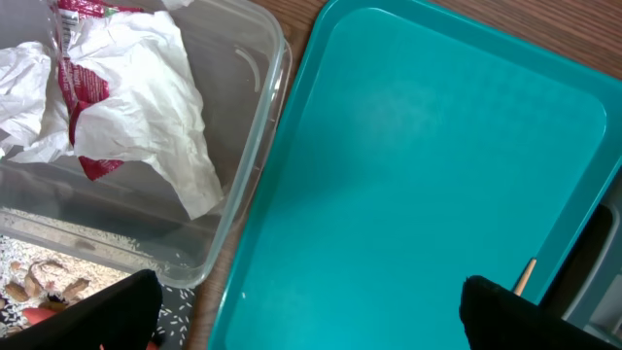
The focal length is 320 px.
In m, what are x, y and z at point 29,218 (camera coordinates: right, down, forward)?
(-0.275, 0.042, 0.305)

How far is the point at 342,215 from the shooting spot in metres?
0.31

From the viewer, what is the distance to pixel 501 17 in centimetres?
27.2

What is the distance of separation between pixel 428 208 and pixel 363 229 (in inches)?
2.59

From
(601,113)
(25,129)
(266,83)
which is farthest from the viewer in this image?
(601,113)

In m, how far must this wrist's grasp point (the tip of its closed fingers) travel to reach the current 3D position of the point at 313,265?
0.23

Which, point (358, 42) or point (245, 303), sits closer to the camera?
point (358, 42)

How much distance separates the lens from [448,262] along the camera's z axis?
0.32m

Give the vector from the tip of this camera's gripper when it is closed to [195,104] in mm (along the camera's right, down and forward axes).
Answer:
(-94, -92, 163)

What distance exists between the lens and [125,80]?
24.3 centimetres

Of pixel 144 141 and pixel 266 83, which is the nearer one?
pixel 266 83

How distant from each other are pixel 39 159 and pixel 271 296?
235 millimetres

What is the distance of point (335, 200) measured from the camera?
0.31m

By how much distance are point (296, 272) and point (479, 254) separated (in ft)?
0.61

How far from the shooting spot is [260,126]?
0.642 ft

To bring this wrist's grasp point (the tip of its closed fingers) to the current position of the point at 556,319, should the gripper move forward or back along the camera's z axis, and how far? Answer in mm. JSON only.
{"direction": "back", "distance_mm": 28}

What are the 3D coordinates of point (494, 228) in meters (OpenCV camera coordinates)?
(0.182, 0.053, 0.313)

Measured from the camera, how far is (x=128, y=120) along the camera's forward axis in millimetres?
249

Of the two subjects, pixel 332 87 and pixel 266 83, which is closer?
pixel 266 83

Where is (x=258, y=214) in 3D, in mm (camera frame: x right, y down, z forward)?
(-52, 38, 306)

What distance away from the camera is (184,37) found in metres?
0.27

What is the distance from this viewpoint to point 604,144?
291 mm

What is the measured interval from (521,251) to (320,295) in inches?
8.26

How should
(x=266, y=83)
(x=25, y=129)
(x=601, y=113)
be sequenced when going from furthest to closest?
(x=601, y=113)
(x=25, y=129)
(x=266, y=83)

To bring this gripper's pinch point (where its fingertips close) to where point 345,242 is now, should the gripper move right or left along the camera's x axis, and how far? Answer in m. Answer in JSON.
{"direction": "right", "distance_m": 0.035}

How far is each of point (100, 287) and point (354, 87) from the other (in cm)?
31.7

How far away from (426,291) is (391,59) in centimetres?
23.3
